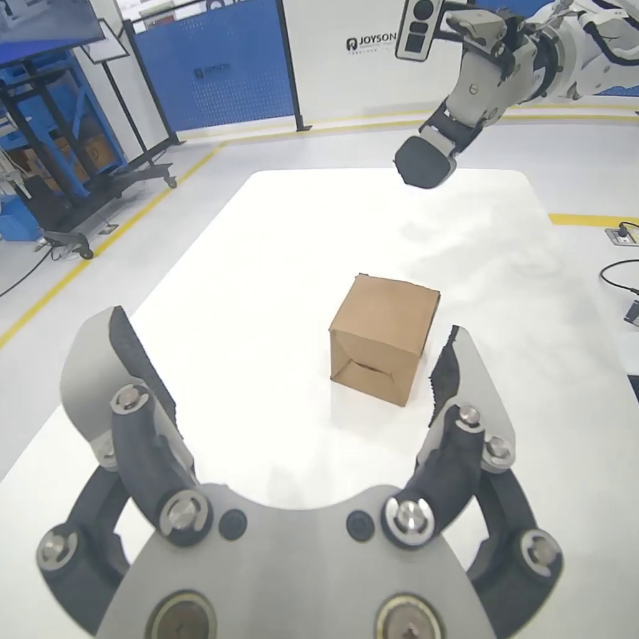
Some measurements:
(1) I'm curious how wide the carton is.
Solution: Just about 7.7 cm.
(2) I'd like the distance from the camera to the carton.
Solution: Looks like 24.5 cm.
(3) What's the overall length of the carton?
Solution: Somewhere around 11.3 cm.
